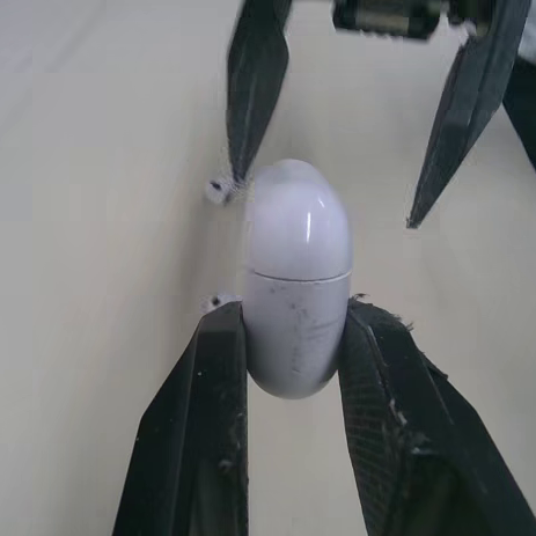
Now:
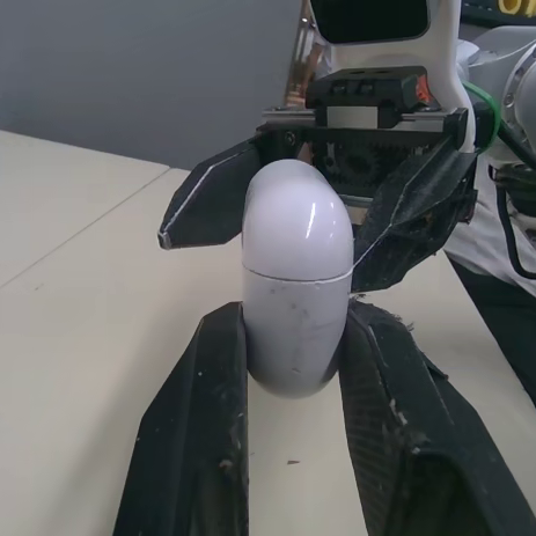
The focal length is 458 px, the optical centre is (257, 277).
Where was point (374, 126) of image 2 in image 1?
out of view
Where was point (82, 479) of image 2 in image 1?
[110, 335]
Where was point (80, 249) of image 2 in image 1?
[53, 85]
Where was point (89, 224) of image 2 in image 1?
[57, 50]
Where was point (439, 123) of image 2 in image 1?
out of view
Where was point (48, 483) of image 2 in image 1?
[78, 342]
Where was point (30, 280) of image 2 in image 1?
[8, 131]
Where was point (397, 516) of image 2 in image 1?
on the gripper
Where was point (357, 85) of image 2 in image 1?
out of view
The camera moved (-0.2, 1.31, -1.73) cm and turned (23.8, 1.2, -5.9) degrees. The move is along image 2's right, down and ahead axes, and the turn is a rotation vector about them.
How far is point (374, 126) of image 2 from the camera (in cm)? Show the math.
Match in image 1: out of view, so can't triangulate
Depth by eye ≈ 15.5 cm
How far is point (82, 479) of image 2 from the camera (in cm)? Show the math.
Match in image 1: (110, 335)
Lens distortion: small
Without the rotation = (110, 335) rotated by (-23.8, -1.2, 5.9) degrees = (59, 533)
Parallax in y = 533 - 479 = 54 px
Pixels from centre = 533 - 277 = 256 px
Depth = (focal length × move down - pixels from centre × move ahead) / parallax = (458 × 1.31 - 256 × (-1.73)) / 54 = (599.98 - (-442.88)) / 54 = 1042.86 / 54 = 19.3 cm
